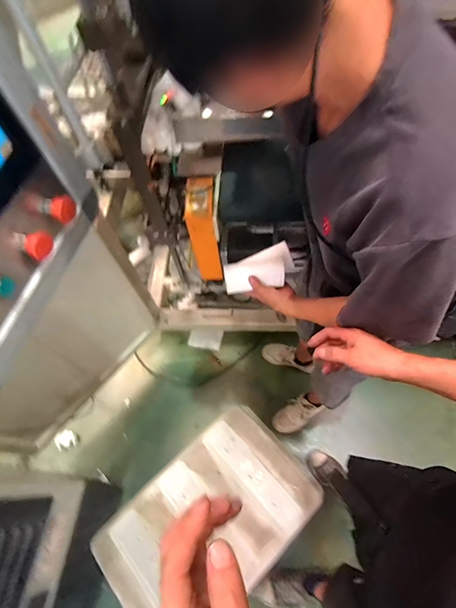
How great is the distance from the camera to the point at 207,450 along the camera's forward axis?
1.060 m

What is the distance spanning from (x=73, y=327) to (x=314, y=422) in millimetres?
1066

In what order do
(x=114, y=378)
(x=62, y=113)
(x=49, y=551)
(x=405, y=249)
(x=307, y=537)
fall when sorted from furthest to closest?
(x=114, y=378), (x=307, y=537), (x=49, y=551), (x=62, y=113), (x=405, y=249)

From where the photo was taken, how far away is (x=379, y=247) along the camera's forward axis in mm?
384

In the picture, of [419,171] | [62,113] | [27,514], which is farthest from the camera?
[27,514]

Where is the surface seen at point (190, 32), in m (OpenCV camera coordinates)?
(-0.039, -0.279, 0.338)

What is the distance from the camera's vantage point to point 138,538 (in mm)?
972

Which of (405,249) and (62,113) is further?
(62,113)

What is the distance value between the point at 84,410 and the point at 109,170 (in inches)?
41.02

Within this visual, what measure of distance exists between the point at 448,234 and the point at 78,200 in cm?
53.6

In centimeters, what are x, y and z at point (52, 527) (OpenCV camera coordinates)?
(-44.9, 57.1, 83.9)

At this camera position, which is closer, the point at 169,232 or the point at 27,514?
the point at 27,514

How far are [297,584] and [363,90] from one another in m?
1.424

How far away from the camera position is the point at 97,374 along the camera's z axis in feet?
4.599

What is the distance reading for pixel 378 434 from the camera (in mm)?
1446

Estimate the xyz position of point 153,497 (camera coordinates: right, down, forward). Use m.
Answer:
(-0.230, 0.597, 1.016)

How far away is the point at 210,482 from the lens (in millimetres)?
1011

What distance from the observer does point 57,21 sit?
1.145 meters

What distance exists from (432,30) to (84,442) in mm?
1685

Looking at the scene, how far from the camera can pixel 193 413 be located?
1.521 m

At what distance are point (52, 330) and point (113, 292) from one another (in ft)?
0.757

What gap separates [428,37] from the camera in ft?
1.085
